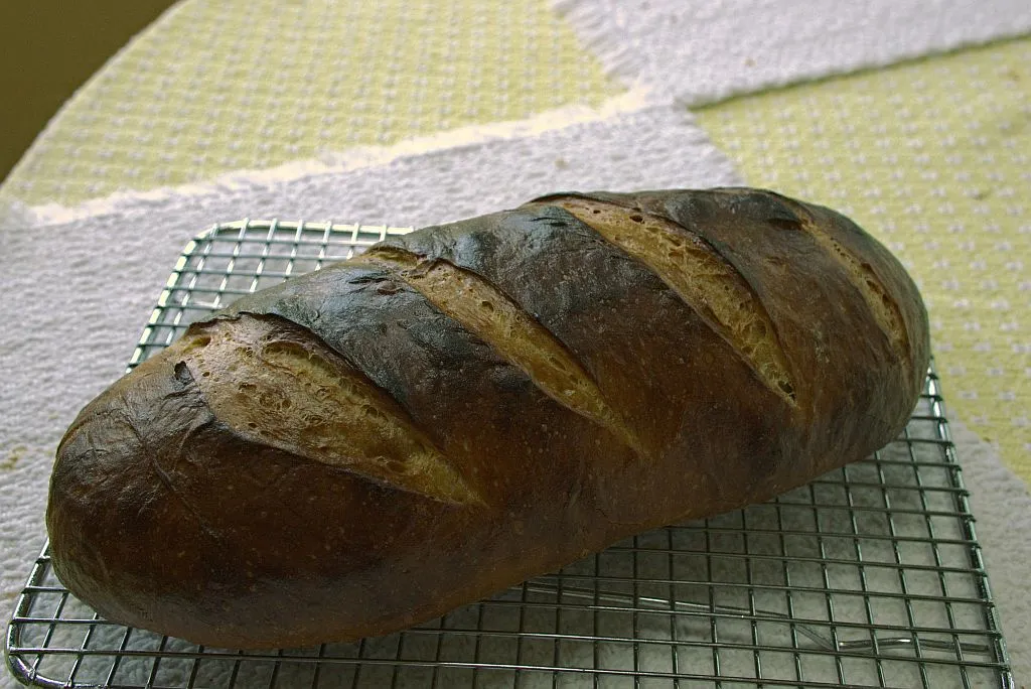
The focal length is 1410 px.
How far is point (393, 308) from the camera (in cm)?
49.2
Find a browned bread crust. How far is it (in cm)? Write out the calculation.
Pixel: (480, 412)
Edge pixels: (53, 535), (913, 288)
Span in pixels = sqrt((913 - 53)^2 + (535 - 288)^2) = 895 px
Real span: about 31.0 cm
Distance from the camera = focal length * real span / span in pixels = 1410 * 31.0 / 895 = 48.8 cm
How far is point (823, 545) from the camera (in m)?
0.543
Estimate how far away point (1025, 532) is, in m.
0.563
